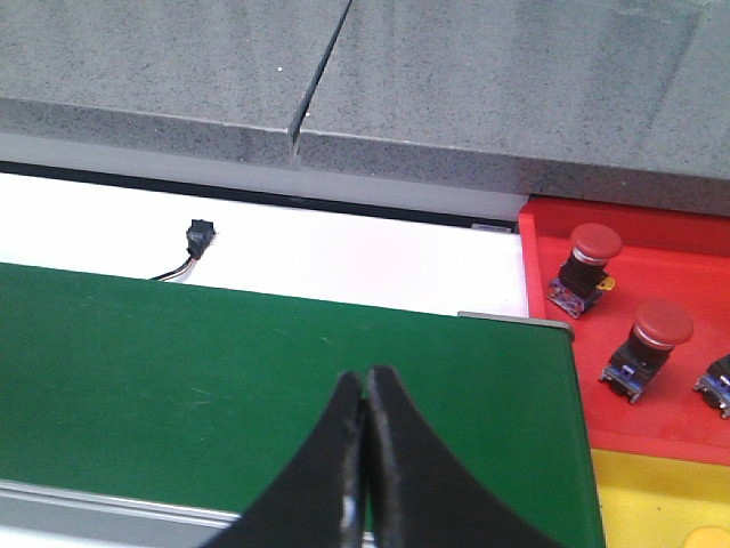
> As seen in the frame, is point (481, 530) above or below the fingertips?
below
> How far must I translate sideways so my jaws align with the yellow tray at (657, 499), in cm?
18.8 centimetres right
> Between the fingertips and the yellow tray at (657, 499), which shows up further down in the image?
the yellow tray at (657, 499)
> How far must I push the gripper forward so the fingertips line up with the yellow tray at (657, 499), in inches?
7.7 inches
